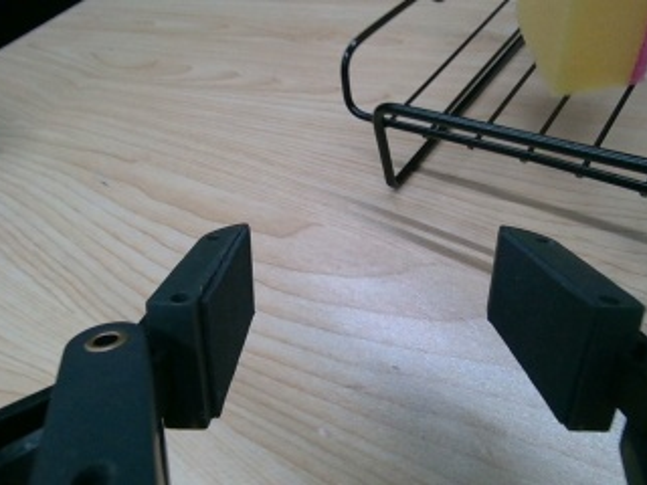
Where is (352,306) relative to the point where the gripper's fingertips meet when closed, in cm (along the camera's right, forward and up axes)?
(-0.2, 4.8, -1.7)

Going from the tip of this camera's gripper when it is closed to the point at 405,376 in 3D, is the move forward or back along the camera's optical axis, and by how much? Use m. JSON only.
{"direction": "forward", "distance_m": 0.026}

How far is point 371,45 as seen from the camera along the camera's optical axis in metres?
0.285

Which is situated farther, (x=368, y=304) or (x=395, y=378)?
(x=368, y=304)

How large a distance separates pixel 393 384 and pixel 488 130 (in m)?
0.085

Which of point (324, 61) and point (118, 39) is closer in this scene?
point (324, 61)

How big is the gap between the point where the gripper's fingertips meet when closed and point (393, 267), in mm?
56

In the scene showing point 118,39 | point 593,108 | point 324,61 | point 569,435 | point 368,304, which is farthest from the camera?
point 118,39

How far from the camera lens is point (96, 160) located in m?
0.275

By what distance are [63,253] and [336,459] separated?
6.83 inches

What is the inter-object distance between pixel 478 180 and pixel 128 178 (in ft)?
0.619

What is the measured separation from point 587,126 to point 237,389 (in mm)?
183

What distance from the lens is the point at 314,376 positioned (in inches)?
5.76

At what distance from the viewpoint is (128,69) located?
0.355m

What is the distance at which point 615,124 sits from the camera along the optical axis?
187mm

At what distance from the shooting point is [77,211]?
0.244m

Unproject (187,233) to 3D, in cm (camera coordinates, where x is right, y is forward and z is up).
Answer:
(-6.4, 20.8, 0.4)

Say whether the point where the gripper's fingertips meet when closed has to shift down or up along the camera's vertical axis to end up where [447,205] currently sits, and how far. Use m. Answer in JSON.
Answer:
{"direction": "up", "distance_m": 0.022}

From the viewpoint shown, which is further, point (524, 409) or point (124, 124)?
point (124, 124)

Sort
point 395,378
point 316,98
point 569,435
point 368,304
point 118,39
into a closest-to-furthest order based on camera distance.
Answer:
point 569,435 → point 395,378 → point 368,304 → point 316,98 → point 118,39

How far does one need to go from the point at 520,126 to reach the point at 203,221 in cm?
15.6

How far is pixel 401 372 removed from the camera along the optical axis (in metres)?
0.139

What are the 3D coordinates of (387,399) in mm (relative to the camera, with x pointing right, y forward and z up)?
(20, 135, -49)

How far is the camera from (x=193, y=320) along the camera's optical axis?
2.72 inches

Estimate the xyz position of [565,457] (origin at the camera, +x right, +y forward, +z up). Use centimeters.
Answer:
(6.4, 11.4, -5.7)

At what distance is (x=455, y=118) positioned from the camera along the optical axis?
14.0 cm
